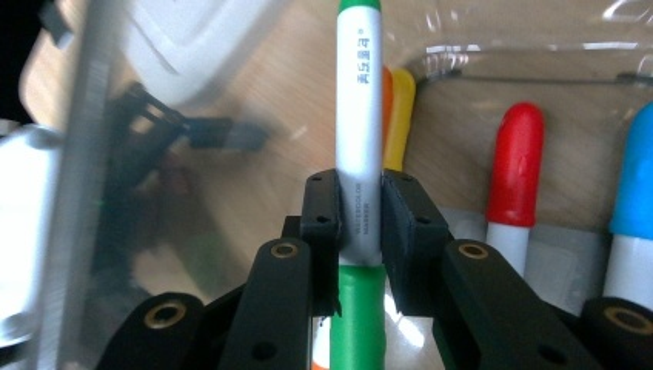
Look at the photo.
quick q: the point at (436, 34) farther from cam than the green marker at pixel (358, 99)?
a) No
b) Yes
b)
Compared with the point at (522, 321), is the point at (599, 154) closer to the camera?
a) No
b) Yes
a)
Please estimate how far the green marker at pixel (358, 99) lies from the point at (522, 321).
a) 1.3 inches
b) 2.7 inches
b)
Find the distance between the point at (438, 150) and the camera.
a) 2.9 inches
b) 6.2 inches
b)
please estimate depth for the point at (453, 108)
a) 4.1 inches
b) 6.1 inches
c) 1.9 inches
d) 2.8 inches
b)
